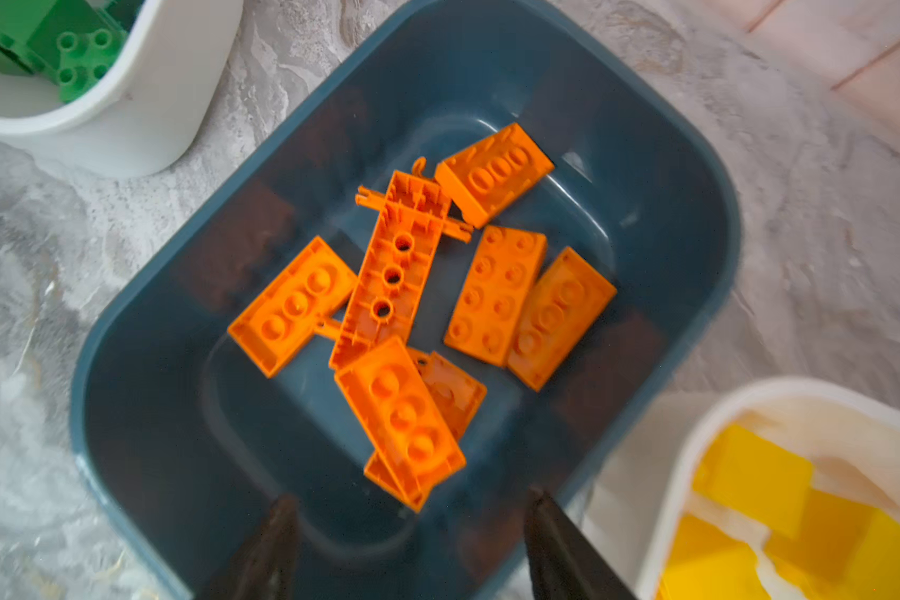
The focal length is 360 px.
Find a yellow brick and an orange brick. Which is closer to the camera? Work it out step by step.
Yellow brick: pixel (751, 475), depth ≈ 15.4 cm
Orange brick: pixel (510, 252), depth ≈ 17.8 cm
Compare the depths: 15.4 < 17.8
Answer: yellow brick
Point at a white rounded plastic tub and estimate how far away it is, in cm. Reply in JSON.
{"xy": [124, 130], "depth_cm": 16.2}
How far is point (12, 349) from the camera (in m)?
0.195
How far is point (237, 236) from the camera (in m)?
0.150
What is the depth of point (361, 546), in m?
0.176
